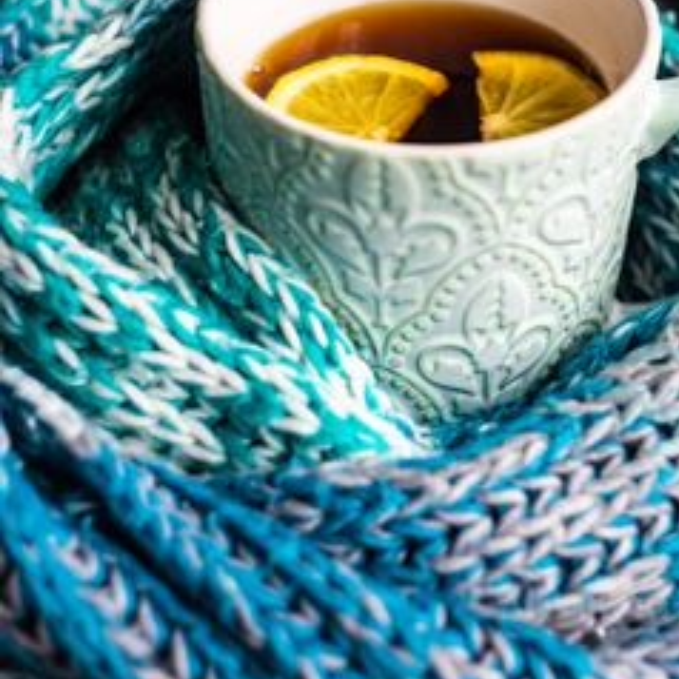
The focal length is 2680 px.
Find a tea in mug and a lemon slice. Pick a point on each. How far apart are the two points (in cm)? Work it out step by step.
Tea in mug: pixel (426, 72), depth ≈ 54.4 cm
Lemon slice: pixel (358, 95), depth ≈ 53.6 cm
Difference in the image plane ≈ 1.4 cm
Depth difference = 54.4 − 53.6 = 0.8 cm
Total distance = √(difference in the image plane² + depth difference²) = √(1.4² + 0.8²) = 1.6 cm
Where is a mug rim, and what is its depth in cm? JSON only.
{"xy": [440, 146], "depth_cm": 49.3}
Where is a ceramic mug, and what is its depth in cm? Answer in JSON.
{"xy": [460, 206], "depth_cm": 49.4}
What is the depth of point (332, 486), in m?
0.493
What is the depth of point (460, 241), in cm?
49.9
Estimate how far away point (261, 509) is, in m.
0.498
